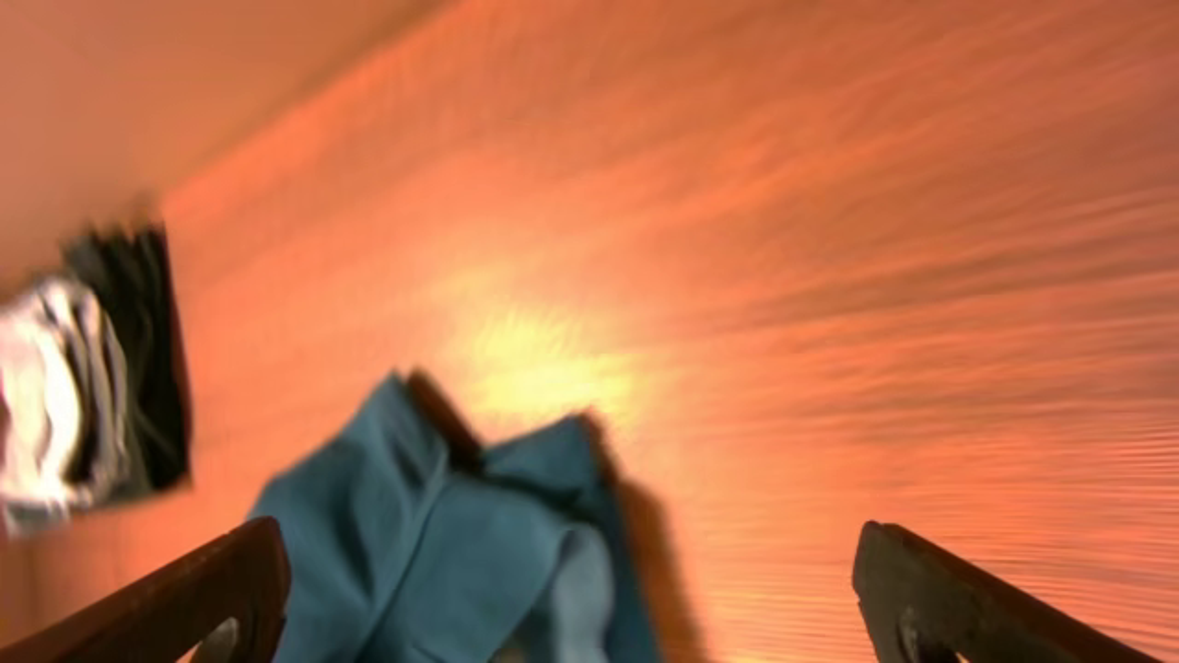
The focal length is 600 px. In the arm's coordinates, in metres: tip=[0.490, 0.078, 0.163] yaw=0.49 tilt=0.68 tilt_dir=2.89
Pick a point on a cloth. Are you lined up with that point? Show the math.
Cloth: pixel (448, 558)
Where the gripper would land if lowered vertically: (806, 420)
Error right in the picture ~ -0.179 m
Error up in the picture ~ -0.086 m
Picture right, in the arm's axes = (cos(yaw), sin(yaw)) = (cos(0.49), sin(0.49)) = (0.882, 0.471)
Picture up, in the arm's axes = (-sin(yaw), cos(yaw)) = (-0.471, 0.882)
Move = error right * picture right + error up * picture up = -0.179 * (0.882, 0.471) + (-0.086) * (-0.471, 0.882) = (-0.117, -0.160) m
Goal = tip + move = (0.490, 0.078) + (-0.117, -0.160) = (0.373, -0.082) m
Length of the move = sqrt((-0.117)**2 + (-0.160)**2) = 0.198 m
Lined up (within 0.02 m)? 0.198 >= 0.02, so no
